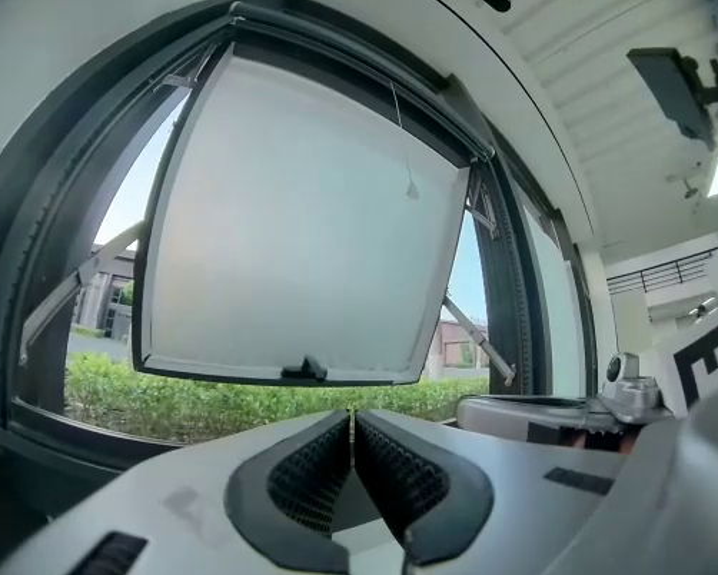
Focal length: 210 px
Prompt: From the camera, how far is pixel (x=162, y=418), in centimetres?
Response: 75.0 centimetres

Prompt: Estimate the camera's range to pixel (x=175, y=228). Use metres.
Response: 0.354 metres

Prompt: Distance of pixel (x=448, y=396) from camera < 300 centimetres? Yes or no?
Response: yes

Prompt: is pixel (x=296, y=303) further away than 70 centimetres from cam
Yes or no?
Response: no

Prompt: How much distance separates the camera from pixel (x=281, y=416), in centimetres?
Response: 101.3 centimetres

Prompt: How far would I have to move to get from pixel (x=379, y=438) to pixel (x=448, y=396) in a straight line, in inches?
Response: 74.6 inches

